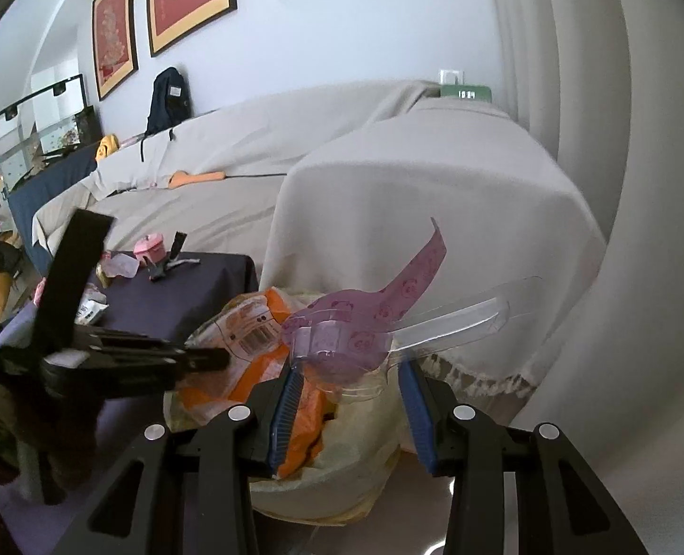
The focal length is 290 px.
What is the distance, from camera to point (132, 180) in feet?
4.451

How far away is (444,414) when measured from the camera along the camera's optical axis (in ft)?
0.234

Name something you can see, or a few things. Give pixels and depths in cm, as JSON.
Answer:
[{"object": "pink cup", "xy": [149, 247], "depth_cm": 43.7}, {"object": "pink printed strip", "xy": [350, 332], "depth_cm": 9.8}, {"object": "beige cover", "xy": [421, 195], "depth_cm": 21.7}]

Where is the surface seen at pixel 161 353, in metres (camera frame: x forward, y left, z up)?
(0.153, 0.113, -0.046)

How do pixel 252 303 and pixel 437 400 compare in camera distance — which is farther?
pixel 252 303

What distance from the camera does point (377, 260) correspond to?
0.265 m

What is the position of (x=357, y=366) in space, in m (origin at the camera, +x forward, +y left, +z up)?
(0.095, -0.005, -0.030)

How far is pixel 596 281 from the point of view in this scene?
5.90 inches

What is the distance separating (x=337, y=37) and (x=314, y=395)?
1177 millimetres

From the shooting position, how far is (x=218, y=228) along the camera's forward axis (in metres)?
0.602

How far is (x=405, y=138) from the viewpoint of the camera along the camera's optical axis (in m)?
0.257

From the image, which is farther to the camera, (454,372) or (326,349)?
(454,372)

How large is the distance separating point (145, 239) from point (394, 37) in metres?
1.005

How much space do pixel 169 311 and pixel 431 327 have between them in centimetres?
33.4

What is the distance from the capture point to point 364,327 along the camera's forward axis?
0.100m

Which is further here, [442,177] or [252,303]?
[252,303]

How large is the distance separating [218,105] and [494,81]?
3.984 feet

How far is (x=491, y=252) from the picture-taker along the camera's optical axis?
210 mm
